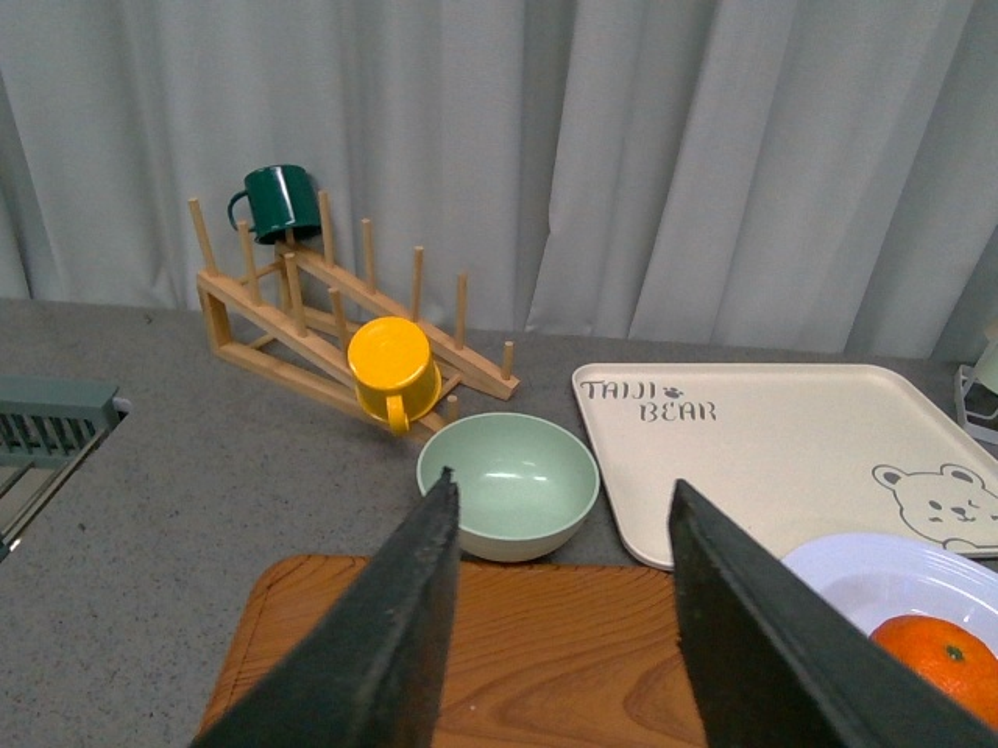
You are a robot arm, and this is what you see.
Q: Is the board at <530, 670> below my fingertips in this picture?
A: Yes.
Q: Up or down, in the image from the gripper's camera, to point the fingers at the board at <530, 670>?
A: It's down.
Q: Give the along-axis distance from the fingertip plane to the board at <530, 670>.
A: 16.0 cm in the pointing direction.
